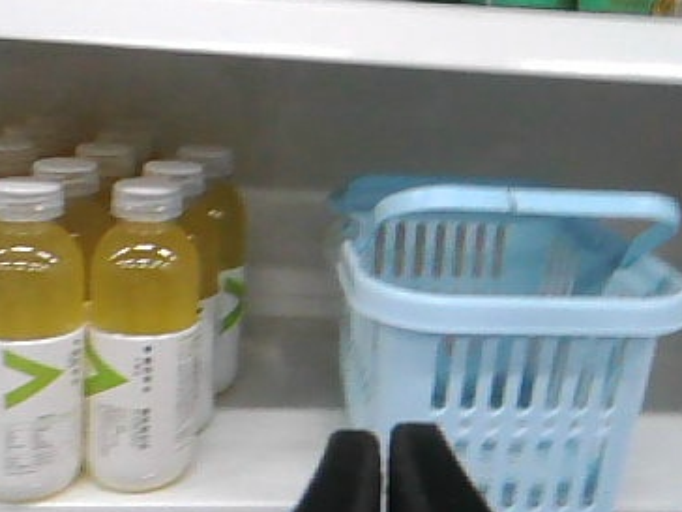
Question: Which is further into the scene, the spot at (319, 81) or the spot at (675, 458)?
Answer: The spot at (319, 81) is farther.

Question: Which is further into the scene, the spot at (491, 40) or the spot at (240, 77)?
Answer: The spot at (240, 77) is farther.

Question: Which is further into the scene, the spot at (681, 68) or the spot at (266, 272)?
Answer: The spot at (266, 272) is farther.

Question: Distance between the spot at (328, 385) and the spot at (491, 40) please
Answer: 0.346m

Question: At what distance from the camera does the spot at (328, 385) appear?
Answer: That's 0.741m.

